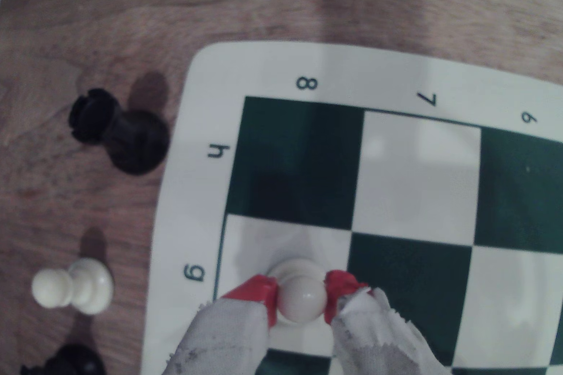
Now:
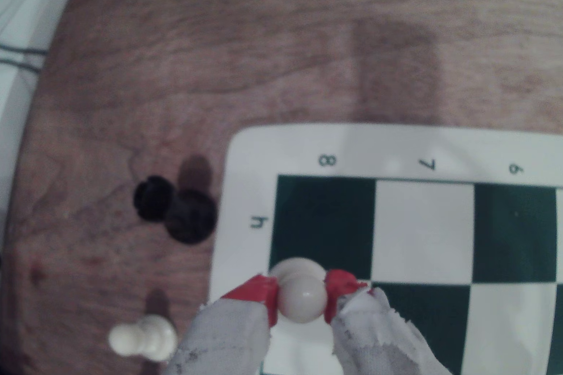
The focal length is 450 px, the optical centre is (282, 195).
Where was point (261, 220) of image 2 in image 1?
[221, 149]
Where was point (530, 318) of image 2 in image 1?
[538, 295]
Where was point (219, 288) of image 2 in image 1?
[165, 229]
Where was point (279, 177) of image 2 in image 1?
[247, 99]
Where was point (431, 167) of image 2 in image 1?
[432, 102]
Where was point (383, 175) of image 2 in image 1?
[373, 106]
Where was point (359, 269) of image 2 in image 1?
[340, 216]
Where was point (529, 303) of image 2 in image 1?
[537, 275]
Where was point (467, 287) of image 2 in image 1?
[468, 249]
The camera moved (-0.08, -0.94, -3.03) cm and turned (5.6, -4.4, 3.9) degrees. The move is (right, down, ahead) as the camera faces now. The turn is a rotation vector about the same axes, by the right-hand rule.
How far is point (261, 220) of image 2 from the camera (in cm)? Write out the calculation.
Same point in image 1: (221, 149)
Lens distortion: small
Corrected for the turn = (221, 149) rotated by (-5.6, 4.4, -3.9) degrees = (255, 196)
Parallax in y = 196 − 220 = -24 px
Pixels from centre = 196 − 195 = 1 px
Depth = (focal length × move down − pixels from centre × move ahead) ÷ parallax = (450 × (-0.94) − 1 × (-3.03)) ÷ (-24) = (-423 − (-3.03)) ÷ (-24) = -419.97 ÷ (-24) = 17.5 cm
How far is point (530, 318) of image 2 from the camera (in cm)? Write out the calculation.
Same point in image 1: (538, 295)
Lens distortion: too large to triangulate
Depth ≈ 13.7 cm
